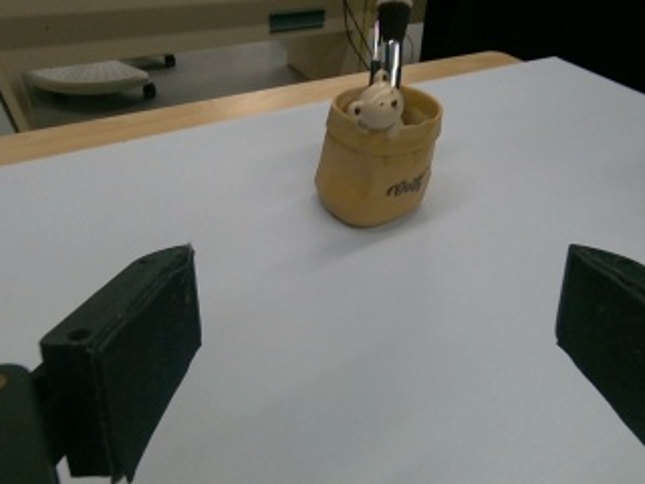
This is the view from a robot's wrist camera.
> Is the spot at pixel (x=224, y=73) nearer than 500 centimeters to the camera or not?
yes
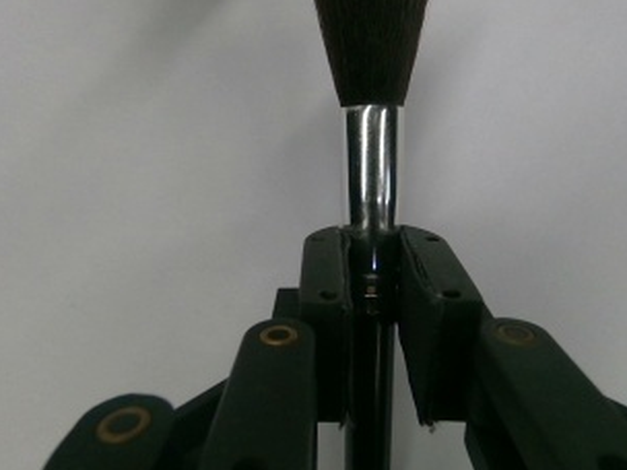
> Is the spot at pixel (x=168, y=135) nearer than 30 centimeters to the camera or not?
yes
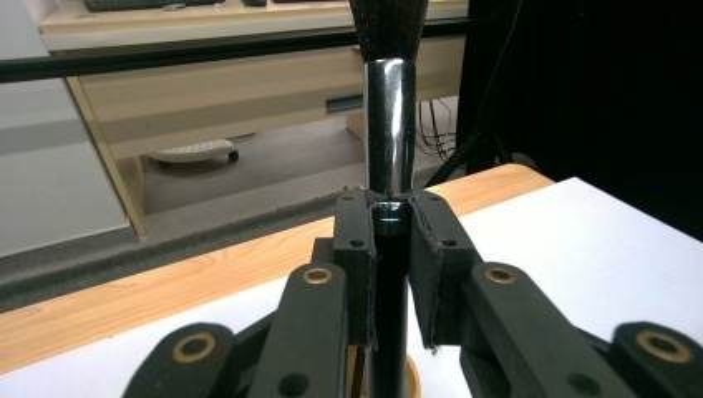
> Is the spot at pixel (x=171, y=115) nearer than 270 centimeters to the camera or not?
yes
